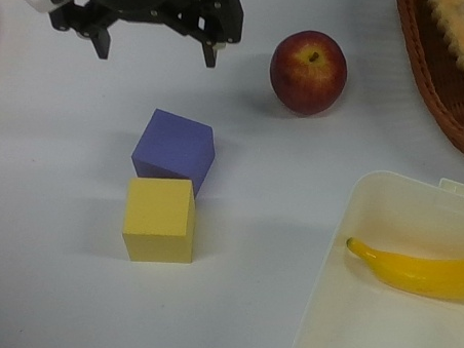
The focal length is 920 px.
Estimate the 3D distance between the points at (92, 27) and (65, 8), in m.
0.029
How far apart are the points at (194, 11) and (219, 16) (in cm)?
3.0
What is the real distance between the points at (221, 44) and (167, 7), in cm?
7.6
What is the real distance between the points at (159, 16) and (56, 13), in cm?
8.7
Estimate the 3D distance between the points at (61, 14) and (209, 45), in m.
0.120
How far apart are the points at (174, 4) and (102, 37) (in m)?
0.101
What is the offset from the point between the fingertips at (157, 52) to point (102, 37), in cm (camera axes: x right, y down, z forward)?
-4.4, -0.9, -1.8
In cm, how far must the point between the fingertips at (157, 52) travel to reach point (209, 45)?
5.8
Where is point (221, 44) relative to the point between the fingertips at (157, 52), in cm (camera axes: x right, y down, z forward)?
5.6, -0.3, -2.0
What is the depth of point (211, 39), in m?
0.735
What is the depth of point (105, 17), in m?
0.710
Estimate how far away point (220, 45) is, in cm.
75.6
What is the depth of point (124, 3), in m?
0.653
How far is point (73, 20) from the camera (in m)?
0.735
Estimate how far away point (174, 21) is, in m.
0.706
